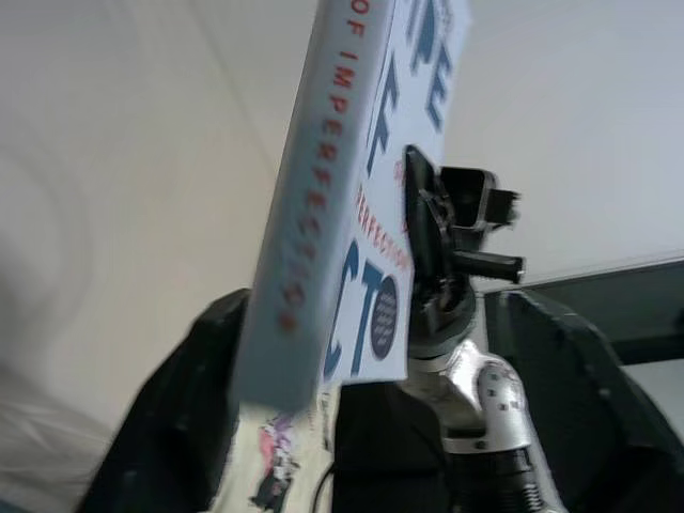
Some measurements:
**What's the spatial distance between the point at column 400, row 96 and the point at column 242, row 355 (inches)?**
3.4 inches

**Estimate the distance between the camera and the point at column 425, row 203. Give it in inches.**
7.2 inches

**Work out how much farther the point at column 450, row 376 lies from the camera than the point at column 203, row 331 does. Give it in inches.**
8.4 inches

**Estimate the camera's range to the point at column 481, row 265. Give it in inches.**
9.9 inches

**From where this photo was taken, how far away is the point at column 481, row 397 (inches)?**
12.4 inches

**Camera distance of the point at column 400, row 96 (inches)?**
4.9 inches

